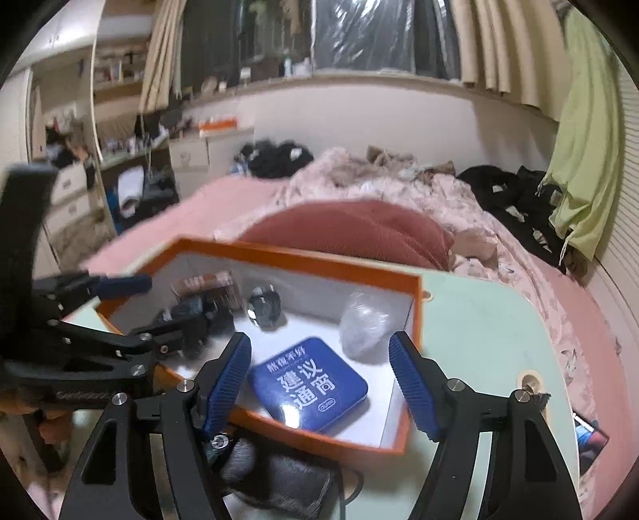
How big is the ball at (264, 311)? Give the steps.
True size ≈ 4.2 cm
Opposite edges: (260, 286), (268, 331)
Size in the image = sqrt((268 - 260)^2 + (331 - 286)^2) = 46 px
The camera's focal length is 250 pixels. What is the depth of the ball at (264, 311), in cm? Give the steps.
Distance = focal length * true size / size in the image = 250 * 4.2 / 46 = 22.8 cm
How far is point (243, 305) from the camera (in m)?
0.239
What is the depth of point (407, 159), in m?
0.915
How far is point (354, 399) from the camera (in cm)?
13.7
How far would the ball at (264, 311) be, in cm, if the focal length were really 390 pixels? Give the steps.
Distance = focal length * true size / size in the image = 390 * 4.2 / 46 = 35.6 cm
